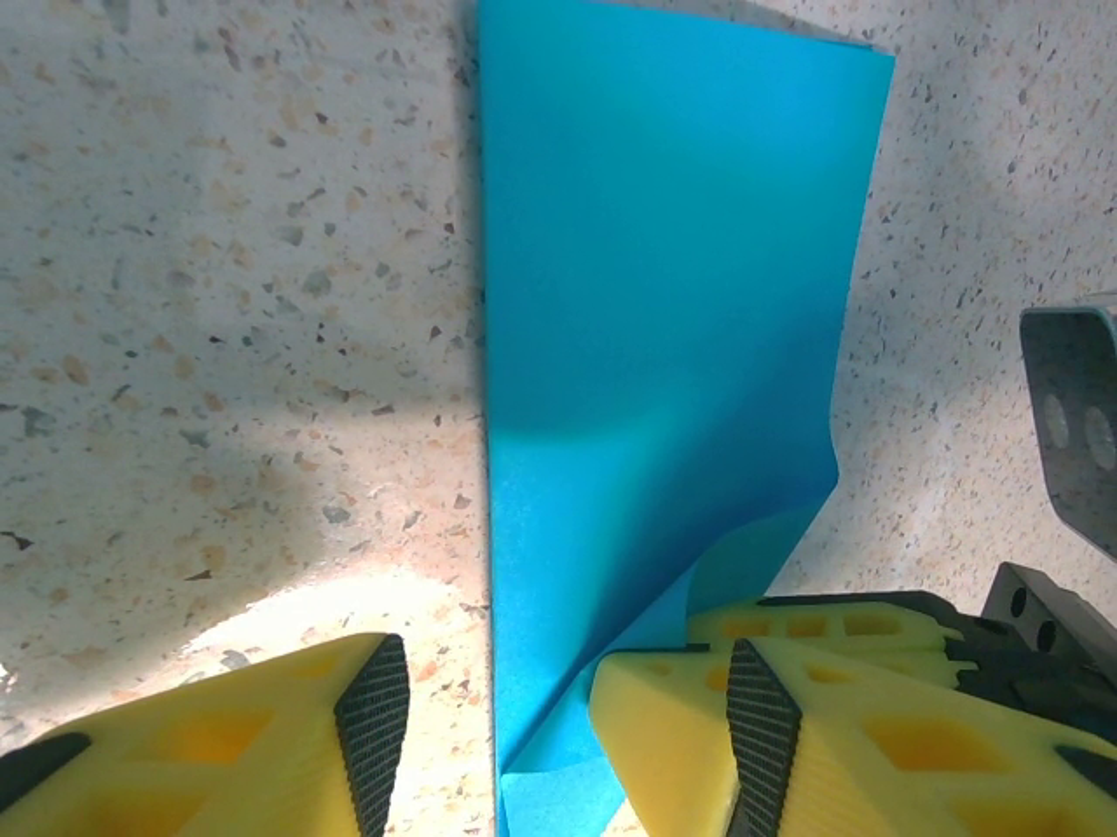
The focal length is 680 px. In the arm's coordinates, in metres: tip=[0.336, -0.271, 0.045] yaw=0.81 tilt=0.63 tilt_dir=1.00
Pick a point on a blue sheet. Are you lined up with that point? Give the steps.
Blue sheet: at (676, 161)
Where the gripper would land if it went straight down: (456, 558)
Error right in the picture ≈ 0.045 m
Error up in the picture ≈ 0.065 m
Picture right, in the arm's axes = (cos(yaw), sin(yaw)) = (cos(0.81), sin(0.81)) = (0.689, 0.724)
Picture up, in the arm's axes = (-sin(yaw), cos(yaw)) = (-0.724, 0.689)
Move = error right × picture right + error up × picture up = 0.045 × (0.689, 0.724) + 0.065 × (-0.724, 0.689) = (-0.016, 0.077) m
Goal = tip + move = (0.336, -0.271) + (-0.016, 0.077) = (0.320, -0.194) m
Length of the move = √((-0.016)² + 0.077²) = 0.079 m
Lined up (within 0.02 m)? 0.079 ≥ 0.02, so no
